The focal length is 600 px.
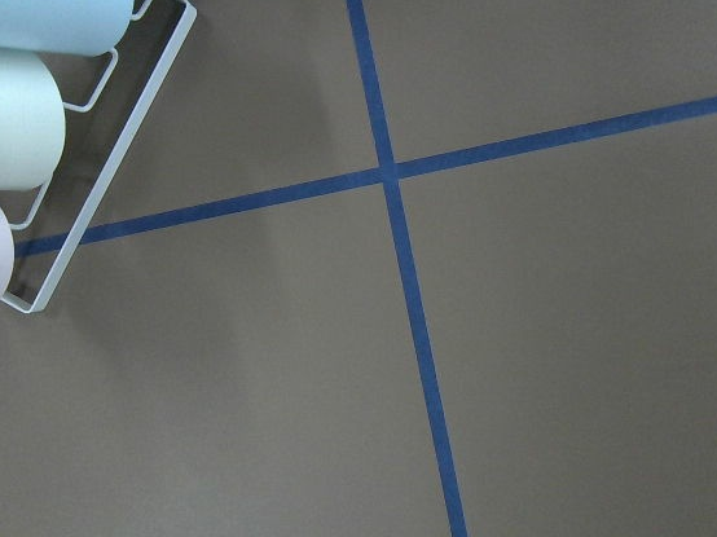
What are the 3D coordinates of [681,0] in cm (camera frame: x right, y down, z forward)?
(19.2, -15.9, 35.6)

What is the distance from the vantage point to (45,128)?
300mm

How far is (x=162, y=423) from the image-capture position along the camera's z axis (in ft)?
1.332

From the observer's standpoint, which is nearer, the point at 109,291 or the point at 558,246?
the point at 558,246

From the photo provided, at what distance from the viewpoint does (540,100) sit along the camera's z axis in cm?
36.8

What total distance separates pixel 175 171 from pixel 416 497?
0.867 ft

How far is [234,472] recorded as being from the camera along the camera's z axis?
0.403 metres

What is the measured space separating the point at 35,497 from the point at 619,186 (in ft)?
1.445

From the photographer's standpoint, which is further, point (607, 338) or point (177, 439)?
point (177, 439)

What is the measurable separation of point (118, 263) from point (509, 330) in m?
0.259

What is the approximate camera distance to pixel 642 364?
1.222 ft

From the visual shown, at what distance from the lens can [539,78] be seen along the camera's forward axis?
1.205 feet

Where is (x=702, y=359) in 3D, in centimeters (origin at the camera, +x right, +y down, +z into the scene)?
(21.2, 5.6, 36.9)

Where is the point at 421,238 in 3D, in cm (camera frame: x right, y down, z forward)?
(4.0, -1.9, 38.1)

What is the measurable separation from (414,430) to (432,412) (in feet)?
0.055

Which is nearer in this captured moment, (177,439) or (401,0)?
(401,0)

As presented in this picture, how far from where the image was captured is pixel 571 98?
0.366 metres

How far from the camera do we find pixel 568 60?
0.365m

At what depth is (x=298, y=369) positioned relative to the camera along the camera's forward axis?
39.4cm

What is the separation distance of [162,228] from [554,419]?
0.923 ft

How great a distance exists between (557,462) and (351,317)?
0.160m
